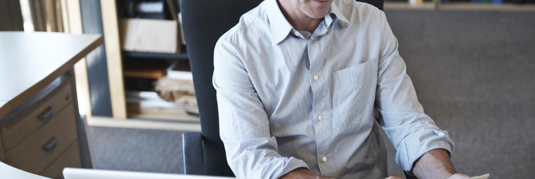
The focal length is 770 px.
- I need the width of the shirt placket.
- 0.04 metres
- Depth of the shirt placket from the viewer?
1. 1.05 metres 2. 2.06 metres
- 2
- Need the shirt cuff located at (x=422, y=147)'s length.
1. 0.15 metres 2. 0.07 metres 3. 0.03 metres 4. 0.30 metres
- 1
